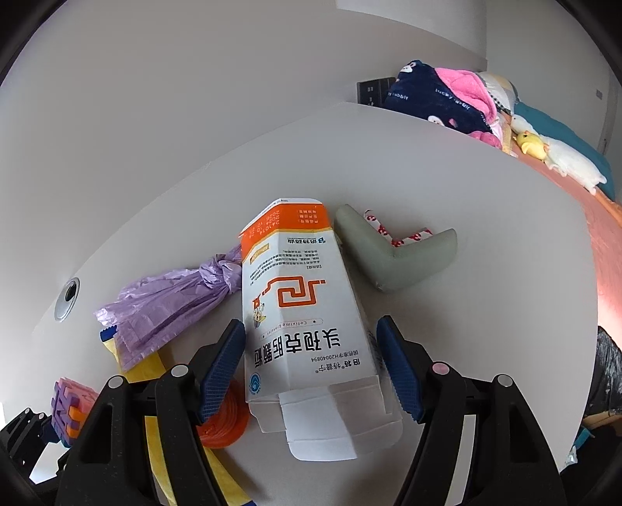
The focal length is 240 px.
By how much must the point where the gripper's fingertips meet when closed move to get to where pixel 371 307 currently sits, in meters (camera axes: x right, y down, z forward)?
(0.035, -0.009, 0.011)

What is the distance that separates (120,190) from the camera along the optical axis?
214mm

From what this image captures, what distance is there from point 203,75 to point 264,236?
256 millimetres

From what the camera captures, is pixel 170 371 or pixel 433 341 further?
pixel 433 341

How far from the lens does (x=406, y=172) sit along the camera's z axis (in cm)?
22.5

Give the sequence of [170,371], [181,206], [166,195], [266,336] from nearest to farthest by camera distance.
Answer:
[170,371] → [266,336] → [181,206] → [166,195]

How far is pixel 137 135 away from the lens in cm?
19.6

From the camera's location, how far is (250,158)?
28.1 centimetres

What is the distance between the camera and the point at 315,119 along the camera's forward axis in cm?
34.9

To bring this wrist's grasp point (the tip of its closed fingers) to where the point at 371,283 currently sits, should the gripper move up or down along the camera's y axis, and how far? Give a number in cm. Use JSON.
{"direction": "up", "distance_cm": 2.3}

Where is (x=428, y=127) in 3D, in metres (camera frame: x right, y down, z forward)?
(0.186, -0.214, 0.304)

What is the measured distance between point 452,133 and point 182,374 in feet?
1.40

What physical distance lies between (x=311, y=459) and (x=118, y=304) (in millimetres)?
156

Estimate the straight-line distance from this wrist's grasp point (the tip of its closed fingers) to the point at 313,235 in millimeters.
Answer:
52

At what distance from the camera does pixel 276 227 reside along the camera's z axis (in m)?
0.14

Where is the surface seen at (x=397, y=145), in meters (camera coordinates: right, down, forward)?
(0.109, -0.148, 0.265)

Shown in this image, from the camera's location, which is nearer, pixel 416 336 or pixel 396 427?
pixel 396 427

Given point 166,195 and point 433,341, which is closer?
point 433,341

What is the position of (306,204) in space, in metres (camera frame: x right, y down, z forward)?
(-0.003, -0.037, 0.153)

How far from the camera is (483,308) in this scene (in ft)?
0.42

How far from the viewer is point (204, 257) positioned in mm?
182

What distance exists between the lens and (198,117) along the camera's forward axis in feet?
0.80

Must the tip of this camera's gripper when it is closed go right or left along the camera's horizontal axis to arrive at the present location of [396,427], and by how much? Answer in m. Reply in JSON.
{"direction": "right", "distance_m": 0.034}

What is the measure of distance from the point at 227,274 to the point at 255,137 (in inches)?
10.68

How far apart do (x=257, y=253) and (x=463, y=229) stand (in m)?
0.16

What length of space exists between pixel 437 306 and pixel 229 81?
0.35 metres

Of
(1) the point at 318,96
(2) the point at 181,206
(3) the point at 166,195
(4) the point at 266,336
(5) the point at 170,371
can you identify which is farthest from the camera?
(1) the point at 318,96
